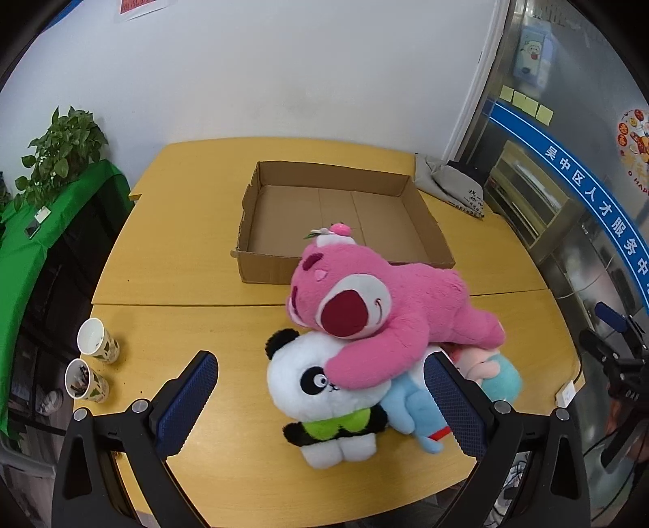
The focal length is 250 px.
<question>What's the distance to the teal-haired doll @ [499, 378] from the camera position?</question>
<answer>12.5 inches</answer>
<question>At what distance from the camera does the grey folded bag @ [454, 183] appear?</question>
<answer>32.4 inches</answer>
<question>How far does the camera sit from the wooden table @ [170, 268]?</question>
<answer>18.4 inches</answer>
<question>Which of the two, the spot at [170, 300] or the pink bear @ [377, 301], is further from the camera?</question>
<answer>the spot at [170, 300]</answer>
